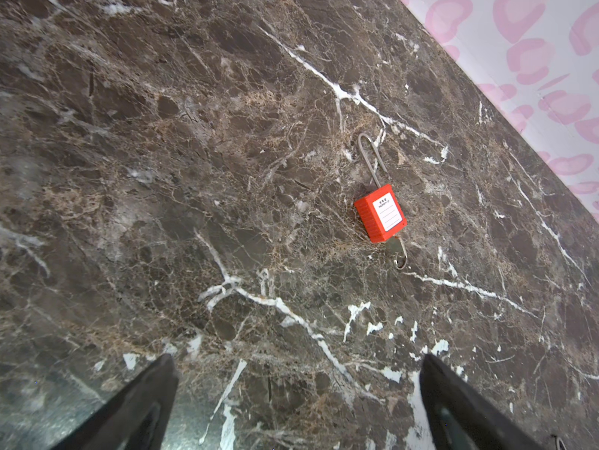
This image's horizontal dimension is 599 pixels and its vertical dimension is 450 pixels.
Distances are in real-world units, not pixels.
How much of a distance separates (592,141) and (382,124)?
0.449 metres

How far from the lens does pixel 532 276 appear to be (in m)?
0.399

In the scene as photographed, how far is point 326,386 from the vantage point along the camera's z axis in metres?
0.223

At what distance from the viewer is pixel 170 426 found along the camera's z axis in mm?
169

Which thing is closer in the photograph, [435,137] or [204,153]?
[204,153]

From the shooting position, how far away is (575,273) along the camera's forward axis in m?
0.464

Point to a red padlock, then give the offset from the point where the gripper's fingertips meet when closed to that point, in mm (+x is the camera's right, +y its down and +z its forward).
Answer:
[380,213], offset (83, -62, 159)

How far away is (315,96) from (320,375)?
0.254 m

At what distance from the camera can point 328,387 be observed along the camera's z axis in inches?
8.80

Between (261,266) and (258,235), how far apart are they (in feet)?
0.082

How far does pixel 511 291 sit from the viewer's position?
36.8 centimetres

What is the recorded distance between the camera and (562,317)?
420 mm

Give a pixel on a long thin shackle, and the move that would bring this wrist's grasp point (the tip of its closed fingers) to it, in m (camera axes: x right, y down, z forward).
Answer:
(371, 156), offset (0.084, -0.124, 0.194)

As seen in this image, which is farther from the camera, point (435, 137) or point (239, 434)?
point (435, 137)

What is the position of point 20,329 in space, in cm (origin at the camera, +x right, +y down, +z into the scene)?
(-16.4, 5.7, 14.4)

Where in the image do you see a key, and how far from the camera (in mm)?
[398,253], 282 mm

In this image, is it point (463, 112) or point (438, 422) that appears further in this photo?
point (463, 112)

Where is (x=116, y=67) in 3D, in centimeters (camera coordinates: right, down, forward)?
(-13.8, -11.1, 18.7)

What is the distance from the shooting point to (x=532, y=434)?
0.341m

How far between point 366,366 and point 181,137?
10.00 inches
